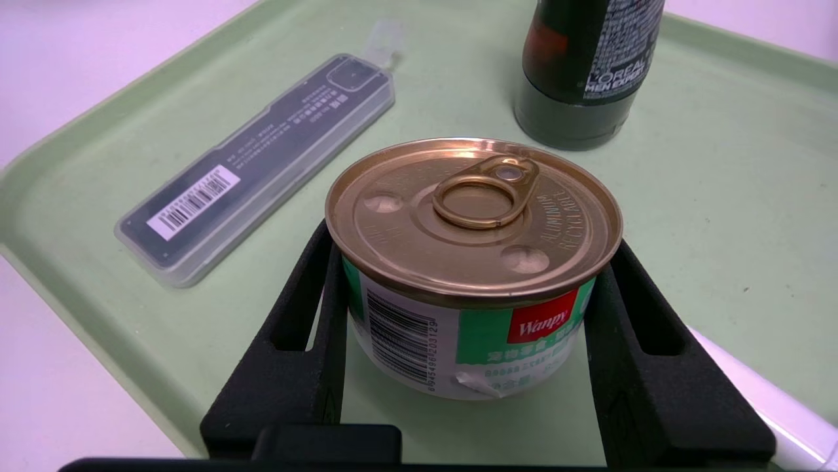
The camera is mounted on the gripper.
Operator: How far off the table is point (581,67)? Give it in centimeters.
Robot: 4.5 centimeters.
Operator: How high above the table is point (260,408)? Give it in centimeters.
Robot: 6.8 centimeters.
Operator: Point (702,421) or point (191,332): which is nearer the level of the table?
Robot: Point (191,332).
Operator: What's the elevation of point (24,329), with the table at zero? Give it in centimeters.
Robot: 0.0 centimeters.
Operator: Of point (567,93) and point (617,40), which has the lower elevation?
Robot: Point (567,93).
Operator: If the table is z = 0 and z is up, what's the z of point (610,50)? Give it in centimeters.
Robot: 5.2 centimeters.
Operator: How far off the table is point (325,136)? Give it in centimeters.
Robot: 1.7 centimeters.
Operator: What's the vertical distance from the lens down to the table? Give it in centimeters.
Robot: 14.0 centimeters.
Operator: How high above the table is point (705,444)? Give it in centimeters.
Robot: 6.9 centimeters.
